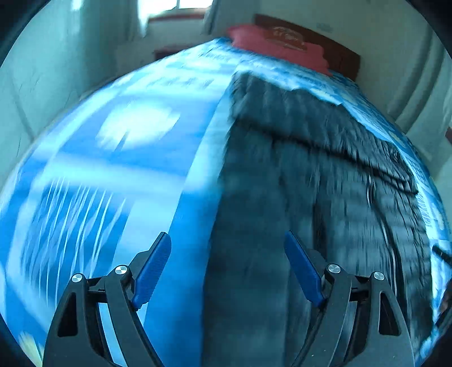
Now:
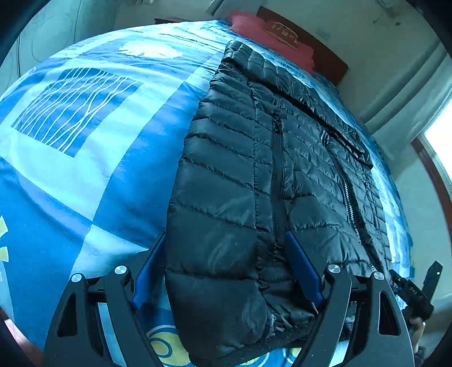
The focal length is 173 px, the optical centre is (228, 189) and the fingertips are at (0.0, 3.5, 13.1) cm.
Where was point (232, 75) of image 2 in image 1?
[249, 148]
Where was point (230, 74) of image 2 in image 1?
[246, 148]
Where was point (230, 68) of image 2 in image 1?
[244, 135]
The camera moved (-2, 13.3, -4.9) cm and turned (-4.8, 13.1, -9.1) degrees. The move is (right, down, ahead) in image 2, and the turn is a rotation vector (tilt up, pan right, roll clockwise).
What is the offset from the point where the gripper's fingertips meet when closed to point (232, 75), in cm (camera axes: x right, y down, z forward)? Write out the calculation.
Match in image 1: (249, 148)
Lens distortion: too large to triangulate
Estimated depth ≈ 23.8 cm
Right of the camera ≈ 0.7 cm
Down from the camera ≈ -18.7 cm
Offset = (right, down, depth) - fingertips = (0.7, -18.7, 23.8) - (0.0, 3.5, 13.1) = (0.7, -22.2, 10.7) cm
Between the fingers? no
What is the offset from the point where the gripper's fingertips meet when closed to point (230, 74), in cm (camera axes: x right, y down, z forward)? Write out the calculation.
Match in image 1: (246, 148)
Lens distortion: too large to triangulate
Estimated depth ≈ 23.7 cm
Right of the camera ≈ 0.4 cm
Down from the camera ≈ -18.8 cm
Offset = (right, down, depth) - fingertips = (0.4, -18.8, 23.7) - (0.0, 3.5, 13.1) = (0.4, -22.3, 10.6) cm
Between the fingers? no
